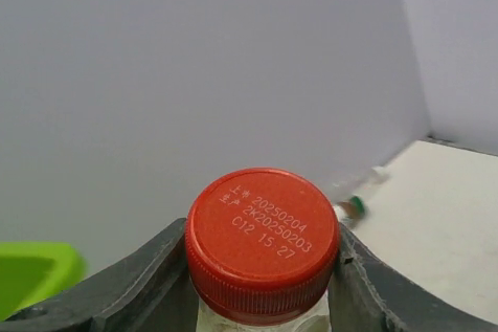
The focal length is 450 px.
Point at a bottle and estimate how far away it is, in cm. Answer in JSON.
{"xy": [263, 225], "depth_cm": 12.0}
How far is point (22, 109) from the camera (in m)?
0.59
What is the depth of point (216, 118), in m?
0.75
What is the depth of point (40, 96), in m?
0.60
